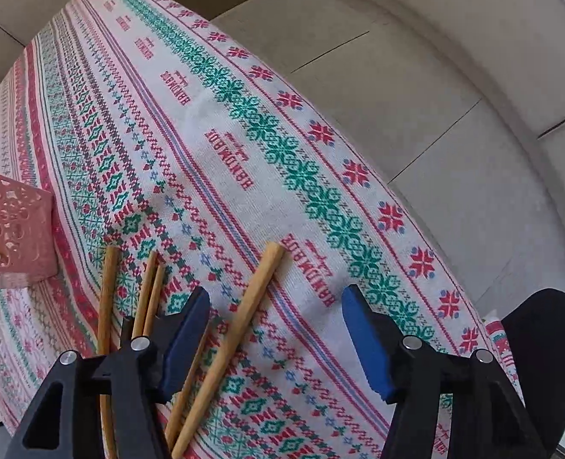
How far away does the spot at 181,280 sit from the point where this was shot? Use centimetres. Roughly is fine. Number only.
12
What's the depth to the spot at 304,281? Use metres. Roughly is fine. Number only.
0.12
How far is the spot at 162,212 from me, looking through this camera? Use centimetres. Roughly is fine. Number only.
13
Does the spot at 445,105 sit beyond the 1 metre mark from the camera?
no
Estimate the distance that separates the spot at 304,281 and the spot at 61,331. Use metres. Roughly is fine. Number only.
0.18
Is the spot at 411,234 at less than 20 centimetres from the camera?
yes
